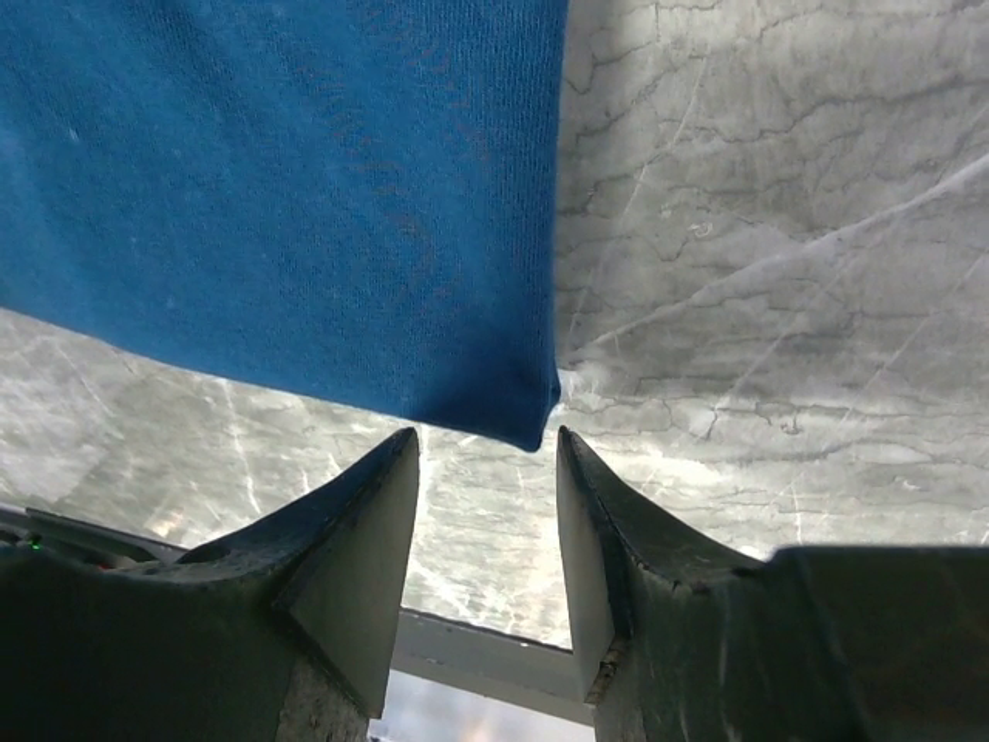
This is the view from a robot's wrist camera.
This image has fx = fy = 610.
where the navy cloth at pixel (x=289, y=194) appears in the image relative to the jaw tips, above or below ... Above
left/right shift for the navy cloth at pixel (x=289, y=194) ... Left by 0.039m
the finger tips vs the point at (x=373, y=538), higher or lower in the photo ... Higher
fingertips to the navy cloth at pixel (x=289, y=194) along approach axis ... 0.024m
